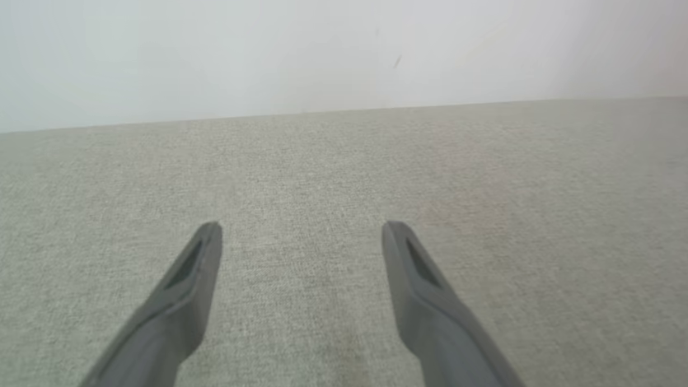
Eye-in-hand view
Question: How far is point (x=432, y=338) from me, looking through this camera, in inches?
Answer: 3 inches

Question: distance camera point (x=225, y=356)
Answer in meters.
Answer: 0.13 meters

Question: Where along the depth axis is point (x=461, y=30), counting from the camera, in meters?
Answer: 0.53 meters

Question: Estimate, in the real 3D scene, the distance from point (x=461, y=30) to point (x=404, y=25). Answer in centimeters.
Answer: 8 centimeters

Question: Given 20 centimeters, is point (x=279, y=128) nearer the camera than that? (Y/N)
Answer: N

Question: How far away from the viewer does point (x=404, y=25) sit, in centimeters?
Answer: 51 centimeters

